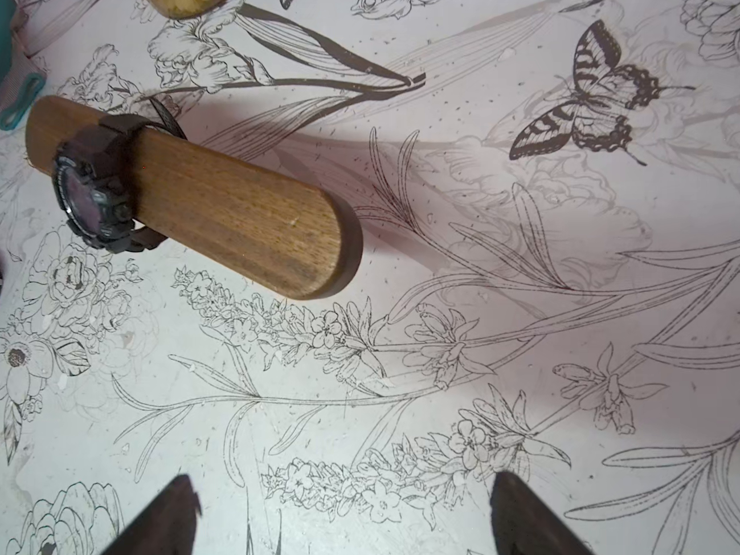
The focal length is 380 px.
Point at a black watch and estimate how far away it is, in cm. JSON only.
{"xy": [92, 182], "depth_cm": 19.7}
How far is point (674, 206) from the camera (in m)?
0.195
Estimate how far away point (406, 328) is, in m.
0.228
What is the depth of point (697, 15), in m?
0.210
